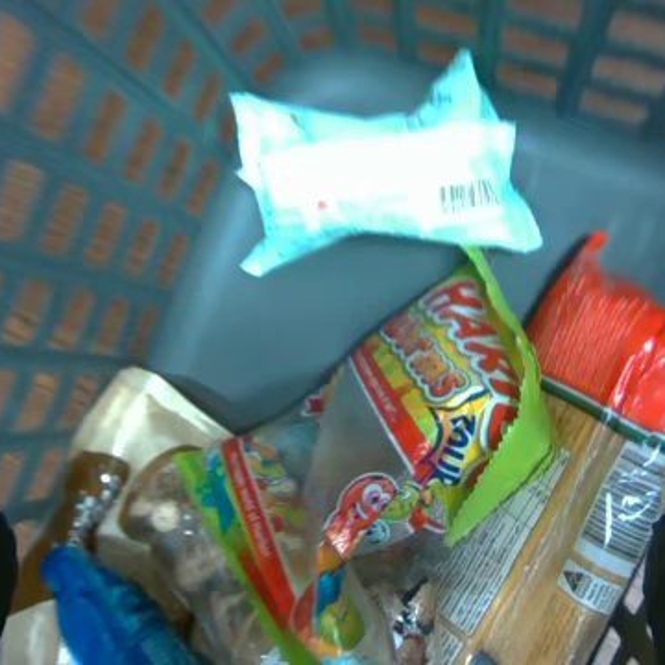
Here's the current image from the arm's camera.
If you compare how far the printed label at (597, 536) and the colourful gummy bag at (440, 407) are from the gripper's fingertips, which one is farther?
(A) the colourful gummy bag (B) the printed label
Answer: B
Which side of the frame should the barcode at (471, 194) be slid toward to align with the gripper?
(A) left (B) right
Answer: A
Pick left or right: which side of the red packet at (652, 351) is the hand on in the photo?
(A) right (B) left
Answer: B
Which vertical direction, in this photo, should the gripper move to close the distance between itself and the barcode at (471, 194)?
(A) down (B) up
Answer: B
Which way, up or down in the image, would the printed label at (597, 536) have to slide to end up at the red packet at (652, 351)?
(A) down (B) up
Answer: B
